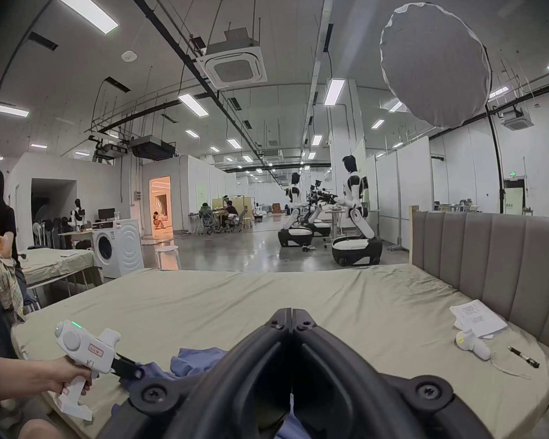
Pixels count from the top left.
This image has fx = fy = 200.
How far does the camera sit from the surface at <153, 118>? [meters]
7.045
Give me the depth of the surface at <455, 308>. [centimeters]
47.2
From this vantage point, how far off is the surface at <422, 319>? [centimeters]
48.4
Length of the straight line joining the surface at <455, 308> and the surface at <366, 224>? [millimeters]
2251
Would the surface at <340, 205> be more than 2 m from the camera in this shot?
yes
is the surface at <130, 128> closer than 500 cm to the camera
no
